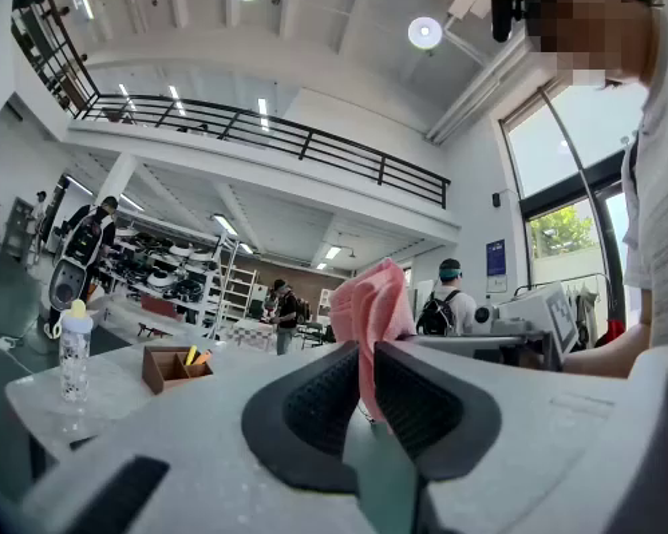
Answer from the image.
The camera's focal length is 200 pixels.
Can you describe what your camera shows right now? I see a pink cloth between my dark gripper jaws above a pale table, with a bottle and a small wooden box nearby, and several people in a large white room with a railed balcony.
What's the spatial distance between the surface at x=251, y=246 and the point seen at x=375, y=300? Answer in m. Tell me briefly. Around 6.32 m, point to point.
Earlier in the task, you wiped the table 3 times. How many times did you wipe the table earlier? I wiped it 3 times.
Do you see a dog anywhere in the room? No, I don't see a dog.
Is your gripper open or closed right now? It is closed on the pink cloth.
